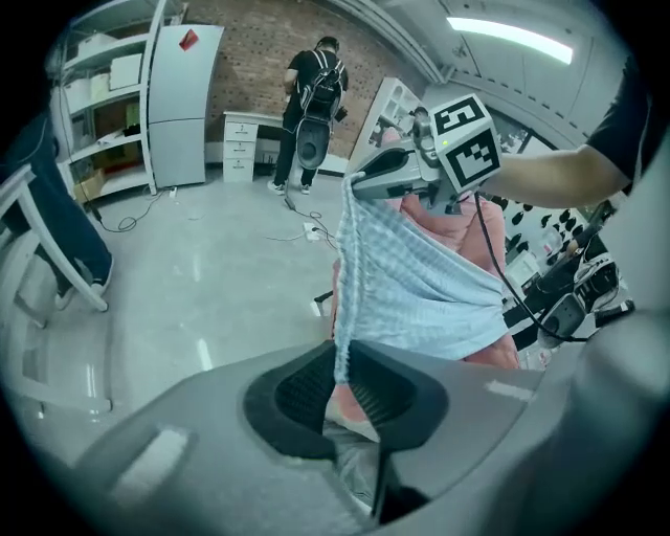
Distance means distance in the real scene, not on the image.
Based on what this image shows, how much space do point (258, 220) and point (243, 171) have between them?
2.708 feet

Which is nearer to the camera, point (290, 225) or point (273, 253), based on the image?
point (273, 253)

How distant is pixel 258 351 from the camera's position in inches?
24.55

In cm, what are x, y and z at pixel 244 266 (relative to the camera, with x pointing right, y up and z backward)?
(-57.9, -2.7, -89.1)

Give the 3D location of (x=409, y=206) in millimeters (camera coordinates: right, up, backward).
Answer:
(249, 194, -510)

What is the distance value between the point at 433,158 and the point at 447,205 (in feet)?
0.27

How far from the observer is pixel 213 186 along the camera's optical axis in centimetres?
131.4

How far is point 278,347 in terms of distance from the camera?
673mm

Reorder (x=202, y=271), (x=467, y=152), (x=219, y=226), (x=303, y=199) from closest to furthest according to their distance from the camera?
(x=467, y=152) → (x=202, y=271) → (x=219, y=226) → (x=303, y=199)

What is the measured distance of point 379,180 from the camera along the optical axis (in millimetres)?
181

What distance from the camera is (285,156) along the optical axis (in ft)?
4.47

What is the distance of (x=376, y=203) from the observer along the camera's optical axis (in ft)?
0.63

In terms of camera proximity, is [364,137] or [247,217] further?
[364,137]

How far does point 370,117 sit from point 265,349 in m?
3.28

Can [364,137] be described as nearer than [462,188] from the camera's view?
No

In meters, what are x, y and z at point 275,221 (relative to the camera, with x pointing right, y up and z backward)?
(-0.538, 0.350, -1.286)

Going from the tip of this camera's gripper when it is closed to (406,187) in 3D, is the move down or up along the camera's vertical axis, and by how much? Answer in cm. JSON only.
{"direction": "up", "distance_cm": 14.3}

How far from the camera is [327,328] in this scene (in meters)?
0.83

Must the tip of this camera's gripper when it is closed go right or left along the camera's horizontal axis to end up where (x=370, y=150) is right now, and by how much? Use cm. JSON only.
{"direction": "right", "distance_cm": 51.5}

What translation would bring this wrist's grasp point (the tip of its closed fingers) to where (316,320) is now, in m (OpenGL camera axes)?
(-0.129, -0.272, -0.729)

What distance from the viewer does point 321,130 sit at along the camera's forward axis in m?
1.26

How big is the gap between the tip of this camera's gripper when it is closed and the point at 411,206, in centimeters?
53.3

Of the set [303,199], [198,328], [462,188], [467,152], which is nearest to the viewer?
[467,152]

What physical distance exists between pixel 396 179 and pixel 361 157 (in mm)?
2867

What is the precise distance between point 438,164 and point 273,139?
2.35m

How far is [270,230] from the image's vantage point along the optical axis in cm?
118.6

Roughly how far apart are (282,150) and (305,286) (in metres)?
1.36
